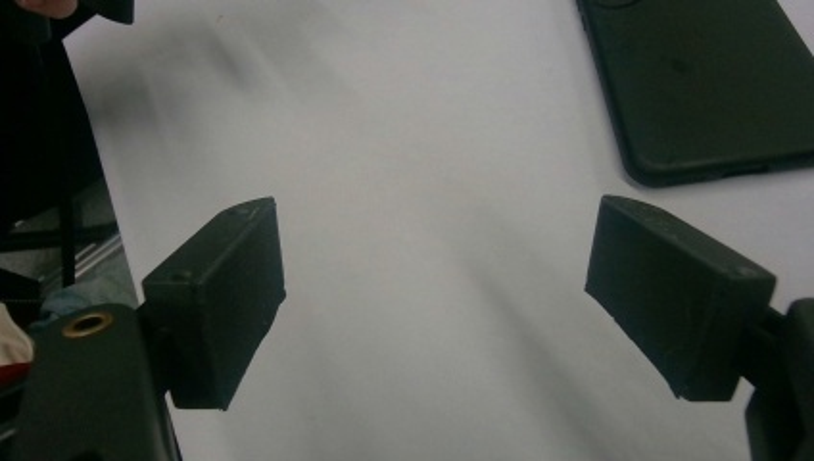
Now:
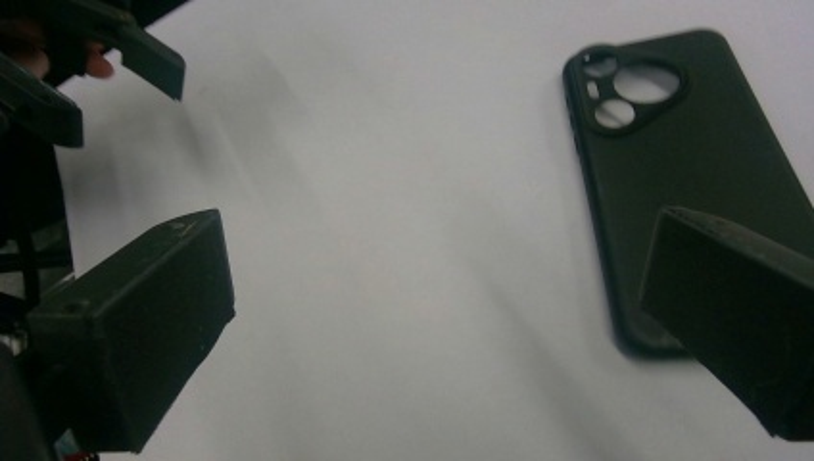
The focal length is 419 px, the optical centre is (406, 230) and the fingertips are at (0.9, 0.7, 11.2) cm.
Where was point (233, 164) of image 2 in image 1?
[269, 79]
